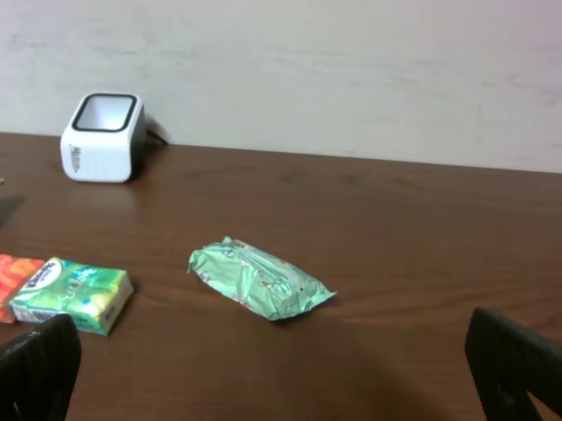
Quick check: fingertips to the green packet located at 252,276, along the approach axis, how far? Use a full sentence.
Looking down the gripper's axis, the fingertips are behind the green packet located at 252,276 by 7.3 in.

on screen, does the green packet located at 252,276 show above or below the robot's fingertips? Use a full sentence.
The green packet located at 252,276 appears above the robot's fingertips in the 2D image.

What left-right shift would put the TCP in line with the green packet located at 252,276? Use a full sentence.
Taken left-right from the claw, the green packet located at 252,276 is located 0.5 in to the left.

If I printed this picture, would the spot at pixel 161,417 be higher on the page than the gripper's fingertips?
No.

